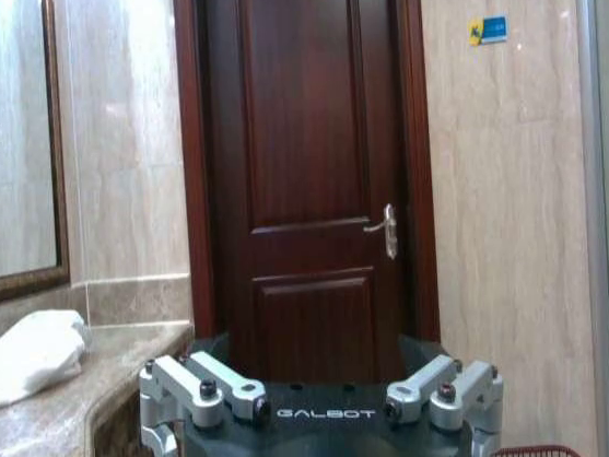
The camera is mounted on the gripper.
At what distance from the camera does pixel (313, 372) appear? 52.5 in or so.
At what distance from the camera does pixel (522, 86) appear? 47.2 in or so.
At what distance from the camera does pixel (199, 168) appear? 47.3 in or so.
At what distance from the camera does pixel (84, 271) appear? 48.2 in or so.
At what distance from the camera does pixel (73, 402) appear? 27.5 in or so.
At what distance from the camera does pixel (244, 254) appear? 52.3 in or so.
